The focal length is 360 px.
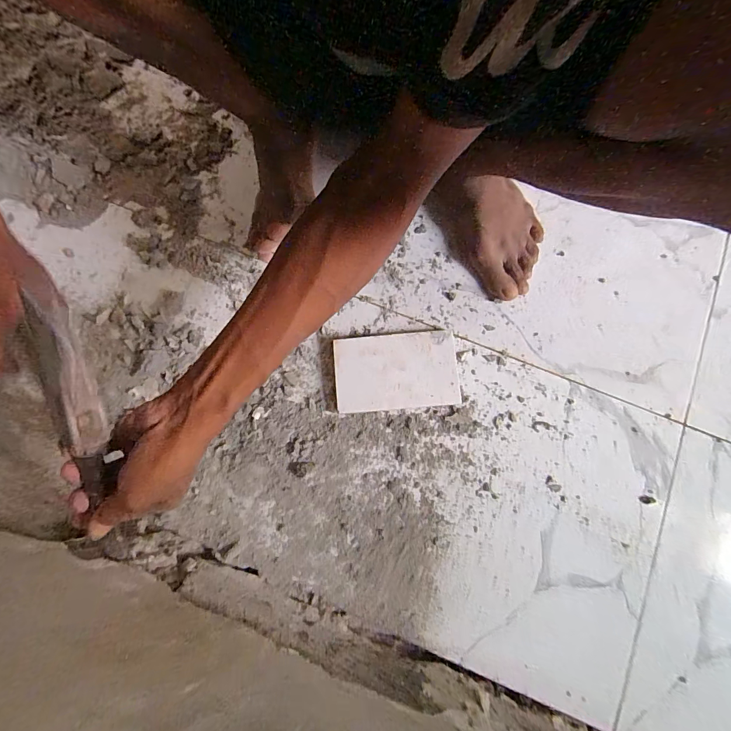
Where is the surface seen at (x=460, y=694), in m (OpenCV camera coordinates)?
(0.085, 0.295, 0.339)

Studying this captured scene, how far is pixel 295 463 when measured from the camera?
1.373 feet

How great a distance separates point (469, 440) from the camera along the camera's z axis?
1.407ft

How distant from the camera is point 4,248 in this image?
0.261m

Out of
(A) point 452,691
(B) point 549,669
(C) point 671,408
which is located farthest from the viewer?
(C) point 671,408

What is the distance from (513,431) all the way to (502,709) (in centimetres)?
25.5

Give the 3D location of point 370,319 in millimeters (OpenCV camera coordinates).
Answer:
(6, -58, 453)

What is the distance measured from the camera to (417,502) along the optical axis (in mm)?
416

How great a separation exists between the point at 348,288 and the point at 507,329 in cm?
25.2

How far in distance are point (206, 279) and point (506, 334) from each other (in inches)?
15.13

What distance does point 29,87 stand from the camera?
0.481m

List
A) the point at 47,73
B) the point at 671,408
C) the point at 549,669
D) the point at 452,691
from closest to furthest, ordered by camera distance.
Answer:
1. the point at 452,691
2. the point at 549,669
3. the point at 671,408
4. the point at 47,73

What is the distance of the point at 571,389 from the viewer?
1.447 feet

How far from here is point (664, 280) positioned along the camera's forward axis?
1.526 ft

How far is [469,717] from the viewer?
311 millimetres

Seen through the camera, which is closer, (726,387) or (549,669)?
(549,669)

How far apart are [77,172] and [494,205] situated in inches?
21.62

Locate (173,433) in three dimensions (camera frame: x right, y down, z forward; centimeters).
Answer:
(-14.0, 4.9, 26.3)

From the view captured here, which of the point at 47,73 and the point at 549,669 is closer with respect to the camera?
the point at 549,669

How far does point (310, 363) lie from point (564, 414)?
304 mm

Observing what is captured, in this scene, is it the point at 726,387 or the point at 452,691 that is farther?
the point at 726,387

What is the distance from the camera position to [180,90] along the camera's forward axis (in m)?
0.503

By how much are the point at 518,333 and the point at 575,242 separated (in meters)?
0.144
